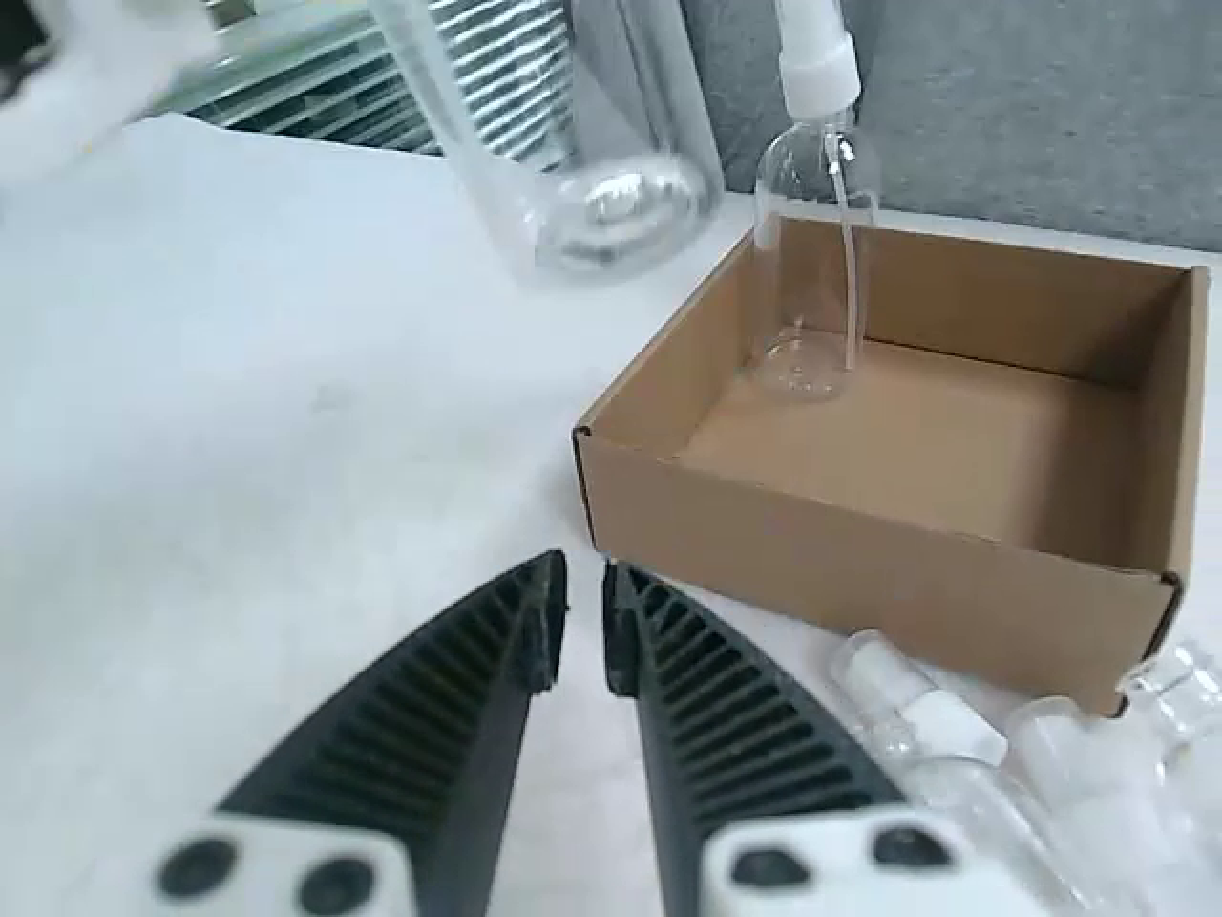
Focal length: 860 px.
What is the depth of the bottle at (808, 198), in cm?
28.7
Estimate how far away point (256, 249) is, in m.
0.468
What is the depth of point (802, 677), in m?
0.234
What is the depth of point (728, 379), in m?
0.336
